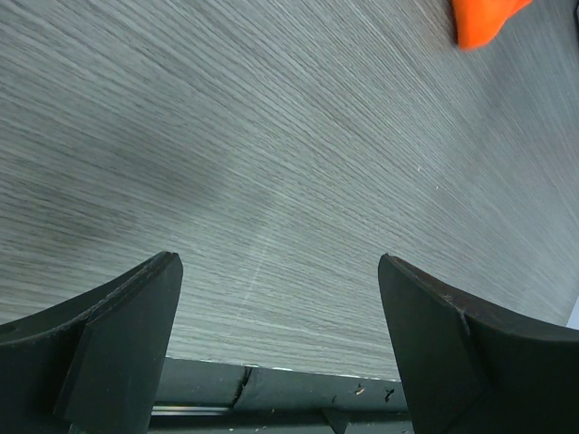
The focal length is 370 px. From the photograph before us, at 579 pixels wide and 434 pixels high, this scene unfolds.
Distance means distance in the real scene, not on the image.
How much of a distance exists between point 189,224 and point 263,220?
44 mm

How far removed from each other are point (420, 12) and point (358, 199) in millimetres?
132

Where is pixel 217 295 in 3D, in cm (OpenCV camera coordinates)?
(-3.9, 4.3, 20.2)

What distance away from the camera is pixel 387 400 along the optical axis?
1.240ft

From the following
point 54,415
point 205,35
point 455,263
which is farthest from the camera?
point 455,263

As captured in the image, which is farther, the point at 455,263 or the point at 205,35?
the point at 455,263

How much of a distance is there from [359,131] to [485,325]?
0.592ft

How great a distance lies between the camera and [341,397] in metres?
0.327

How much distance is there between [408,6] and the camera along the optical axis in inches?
9.38

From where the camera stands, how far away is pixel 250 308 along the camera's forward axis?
218 mm

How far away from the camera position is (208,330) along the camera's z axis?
20.3 centimetres

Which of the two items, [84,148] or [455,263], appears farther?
[455,263]

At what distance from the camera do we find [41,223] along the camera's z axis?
14.4 cm

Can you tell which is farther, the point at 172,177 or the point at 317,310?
the point at 317,310

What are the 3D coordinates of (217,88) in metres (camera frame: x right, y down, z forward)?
(-0.034, -0.061, 0.175)

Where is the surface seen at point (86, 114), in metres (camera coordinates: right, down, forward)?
(-0.080, -0.041, 0.145)

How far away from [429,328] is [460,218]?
276mm

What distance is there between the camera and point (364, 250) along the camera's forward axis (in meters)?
0.270

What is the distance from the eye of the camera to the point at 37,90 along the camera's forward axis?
134 millimetres

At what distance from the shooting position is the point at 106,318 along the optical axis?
8.7 cm

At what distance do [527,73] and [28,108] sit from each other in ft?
1.349

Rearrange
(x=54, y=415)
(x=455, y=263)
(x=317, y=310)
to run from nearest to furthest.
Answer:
(x=54, y=415) → (x=317, y=310) → (x=455, y=263)

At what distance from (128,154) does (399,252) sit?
21.8 cm
